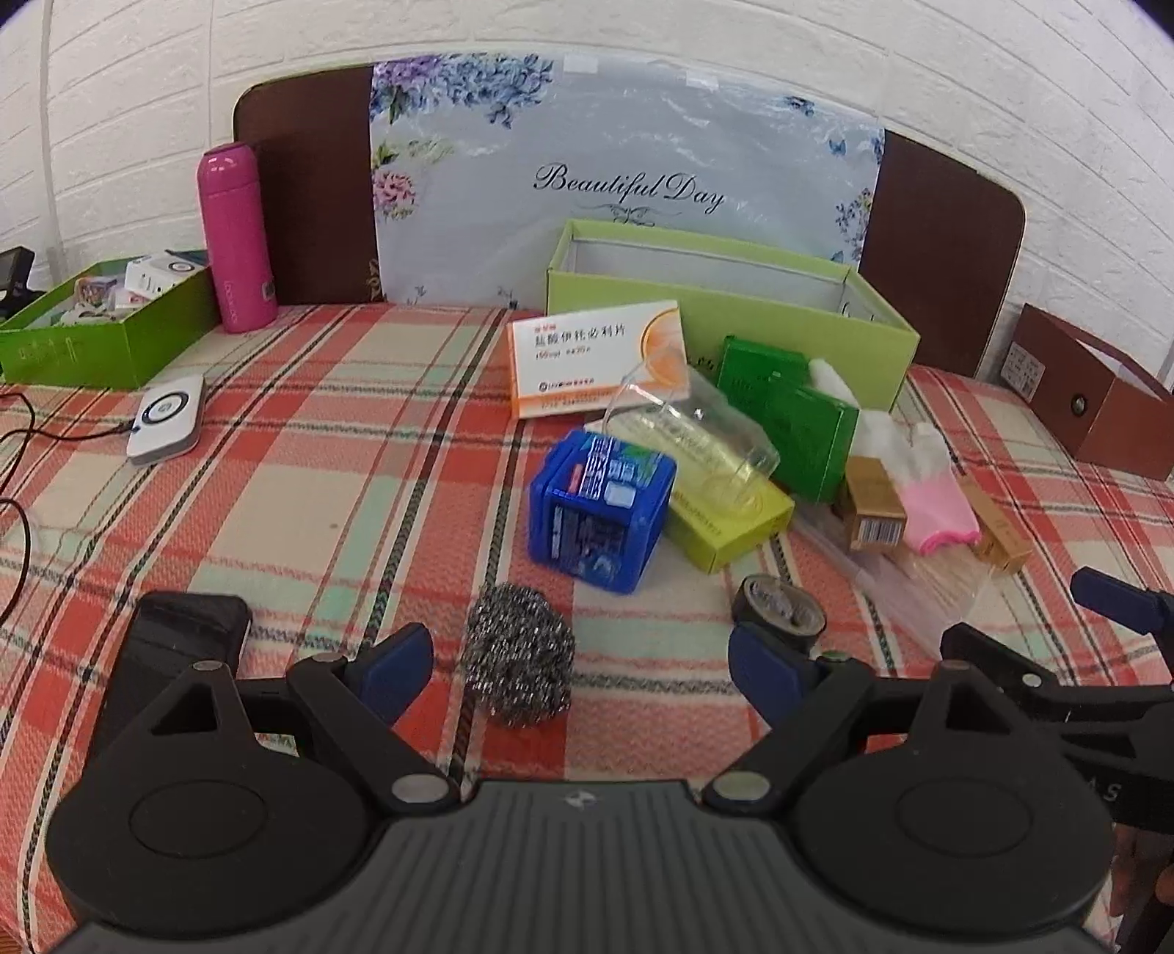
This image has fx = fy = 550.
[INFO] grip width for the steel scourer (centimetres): 4.1
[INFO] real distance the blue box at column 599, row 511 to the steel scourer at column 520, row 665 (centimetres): 7.7
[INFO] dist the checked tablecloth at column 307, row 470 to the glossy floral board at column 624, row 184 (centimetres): 35.9
